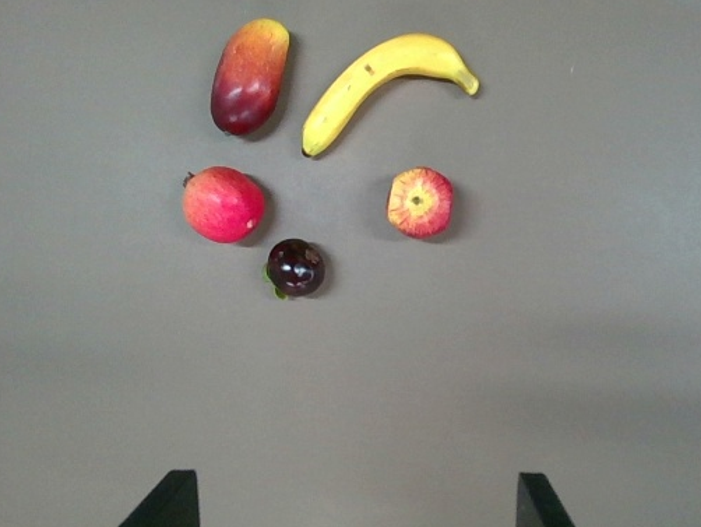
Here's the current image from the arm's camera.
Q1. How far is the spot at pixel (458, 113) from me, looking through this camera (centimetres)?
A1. 57.3 cm

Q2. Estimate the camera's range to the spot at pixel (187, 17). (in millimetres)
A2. 617 mm

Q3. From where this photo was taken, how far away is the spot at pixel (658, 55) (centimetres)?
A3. 53.9 cm

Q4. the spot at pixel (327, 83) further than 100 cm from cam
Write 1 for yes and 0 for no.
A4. 0

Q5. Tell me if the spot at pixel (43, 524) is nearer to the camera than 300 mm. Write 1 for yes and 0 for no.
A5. 0

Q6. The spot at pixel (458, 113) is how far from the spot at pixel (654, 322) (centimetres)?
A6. 30.1 cm

